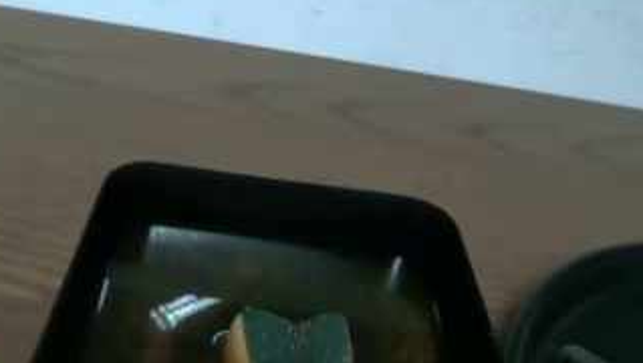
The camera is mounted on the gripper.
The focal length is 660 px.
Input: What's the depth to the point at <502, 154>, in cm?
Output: About 51.8 cm from the camera.
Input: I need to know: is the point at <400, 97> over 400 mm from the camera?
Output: Yep.
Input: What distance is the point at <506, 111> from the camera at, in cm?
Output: Around 58.3 cm.
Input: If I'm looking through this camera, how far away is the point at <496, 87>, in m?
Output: The point at <496, 87> sits about 0.621 m away.
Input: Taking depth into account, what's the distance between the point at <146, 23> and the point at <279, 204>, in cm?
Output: Roughly 30.7 cm.
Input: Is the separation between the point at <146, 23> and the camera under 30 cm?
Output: Nope.
